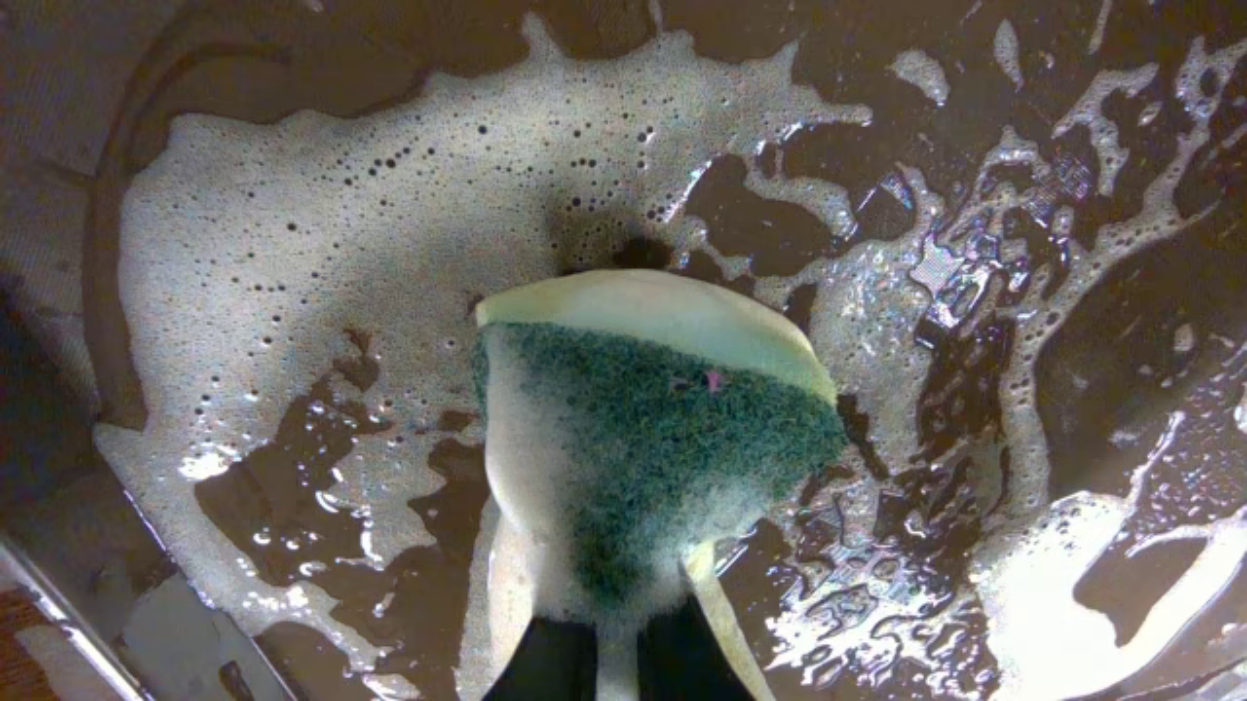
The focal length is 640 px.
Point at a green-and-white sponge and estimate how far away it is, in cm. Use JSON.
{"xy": [655, 382], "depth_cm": 8.0}
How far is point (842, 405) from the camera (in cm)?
13.0
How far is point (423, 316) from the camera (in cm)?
10.6
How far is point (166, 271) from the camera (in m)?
0.095
